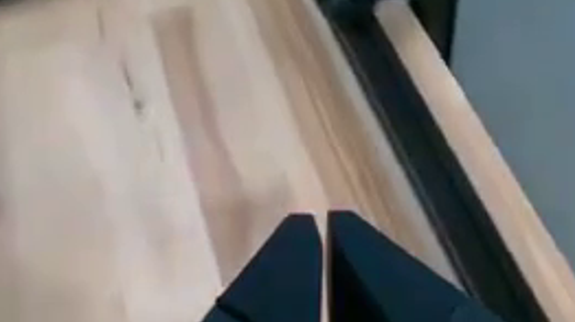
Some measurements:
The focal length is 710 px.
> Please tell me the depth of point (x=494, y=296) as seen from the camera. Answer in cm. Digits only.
28.4
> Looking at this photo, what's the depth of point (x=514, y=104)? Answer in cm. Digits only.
139.0
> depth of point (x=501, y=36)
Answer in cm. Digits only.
148.4
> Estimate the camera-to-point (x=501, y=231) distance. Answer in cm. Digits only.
29.4
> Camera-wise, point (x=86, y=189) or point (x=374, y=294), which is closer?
point (x=374, y=294)
